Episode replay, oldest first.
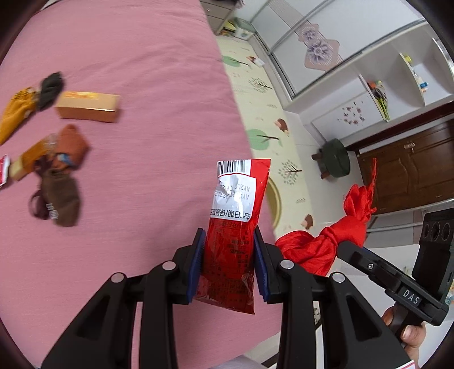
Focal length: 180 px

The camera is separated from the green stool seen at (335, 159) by 1.16 m.
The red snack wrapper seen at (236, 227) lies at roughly 0.10 m from the camera.
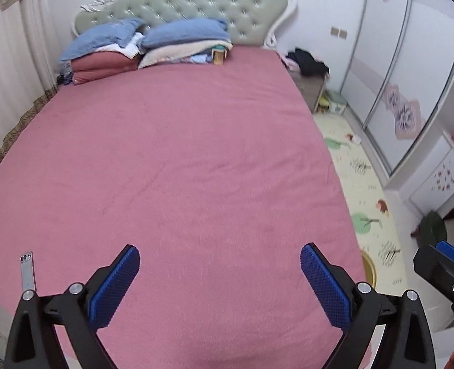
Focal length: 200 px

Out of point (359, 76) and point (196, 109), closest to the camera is point (196, 109).
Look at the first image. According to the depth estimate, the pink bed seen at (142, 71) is 0.27 m from the camera.
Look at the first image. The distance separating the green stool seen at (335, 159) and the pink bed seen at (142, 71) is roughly 1.35 m.
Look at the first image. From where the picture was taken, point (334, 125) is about 1.20 m away.
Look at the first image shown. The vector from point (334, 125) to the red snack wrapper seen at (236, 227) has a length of 1.53 m.
